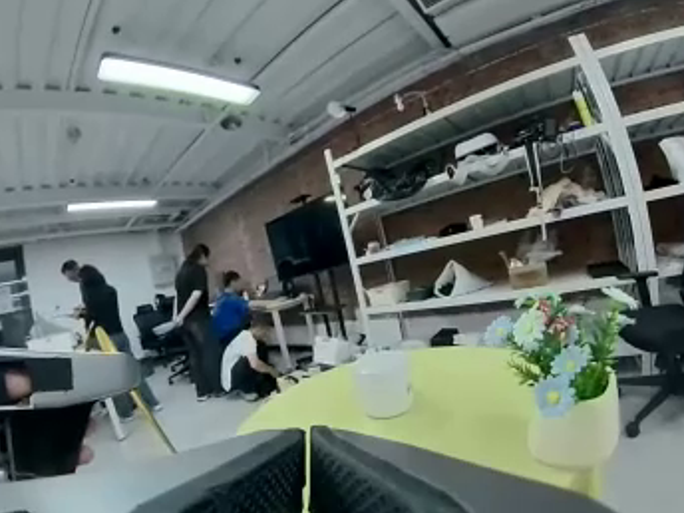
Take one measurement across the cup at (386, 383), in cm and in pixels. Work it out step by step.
True span: about 10.3 cm
Endpoints: (355, 386), (413, 381)
Span in pixels = sqrt((413 - 355)^2 + (386 - 381)^2) = 58 px
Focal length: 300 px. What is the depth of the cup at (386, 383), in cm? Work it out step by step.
Distance = focal length * true span / span in pixels = 300 * 10.3 / 58 = 53.3 cm
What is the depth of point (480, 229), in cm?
186.8
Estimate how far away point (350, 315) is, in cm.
359.4
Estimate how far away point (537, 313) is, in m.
0.269
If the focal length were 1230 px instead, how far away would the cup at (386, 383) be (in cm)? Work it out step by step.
Distance = focal length * true span / span in pixels = 1230 * 10.3 / 58 = 218.4 cm
